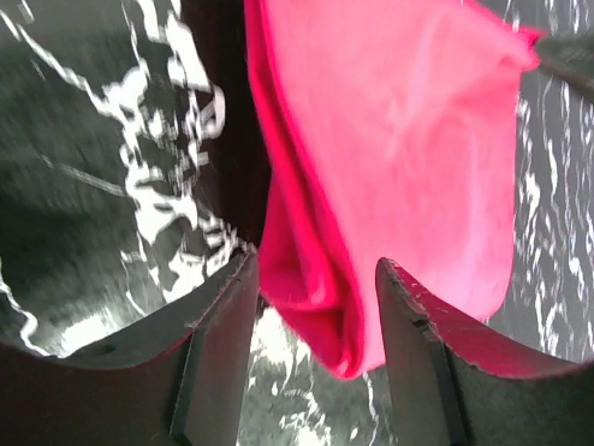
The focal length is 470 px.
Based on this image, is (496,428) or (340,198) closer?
(496,428)

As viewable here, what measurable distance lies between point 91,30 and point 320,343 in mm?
153

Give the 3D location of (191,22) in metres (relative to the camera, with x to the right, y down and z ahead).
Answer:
(-0.047, -0.089, 0.208)

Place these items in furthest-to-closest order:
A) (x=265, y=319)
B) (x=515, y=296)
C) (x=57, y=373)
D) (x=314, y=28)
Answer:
(x=515, y=296), (x=265, y=319), (x=314, y=28), (x=57, y=373)

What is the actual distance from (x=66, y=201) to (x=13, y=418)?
154 mm

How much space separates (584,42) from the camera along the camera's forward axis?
0.291m

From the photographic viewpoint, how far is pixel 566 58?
0.967 feet

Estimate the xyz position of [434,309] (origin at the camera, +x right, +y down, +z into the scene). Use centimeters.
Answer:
(3.0, 1.9, 10.0)

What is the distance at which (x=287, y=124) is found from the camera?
19.1 centimetres

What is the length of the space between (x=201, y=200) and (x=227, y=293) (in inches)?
4.38

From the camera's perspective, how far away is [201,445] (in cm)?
8.9

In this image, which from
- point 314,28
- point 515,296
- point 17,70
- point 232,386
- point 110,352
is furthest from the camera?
point 515,296

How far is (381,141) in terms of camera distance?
0.762 feet

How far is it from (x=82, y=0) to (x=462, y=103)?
21.1 cm

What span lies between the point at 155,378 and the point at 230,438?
0.061 m

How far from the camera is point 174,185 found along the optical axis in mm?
207

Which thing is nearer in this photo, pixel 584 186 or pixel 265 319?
pixel 265 319

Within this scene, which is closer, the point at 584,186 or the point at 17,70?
the point at 17,70

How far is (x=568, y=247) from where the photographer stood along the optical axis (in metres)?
0.496

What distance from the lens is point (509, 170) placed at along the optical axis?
0.332m

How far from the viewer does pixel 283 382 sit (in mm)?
252

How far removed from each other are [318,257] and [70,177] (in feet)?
0.326

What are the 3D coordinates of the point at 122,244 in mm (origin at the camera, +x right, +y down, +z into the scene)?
(-71, 9, 194)
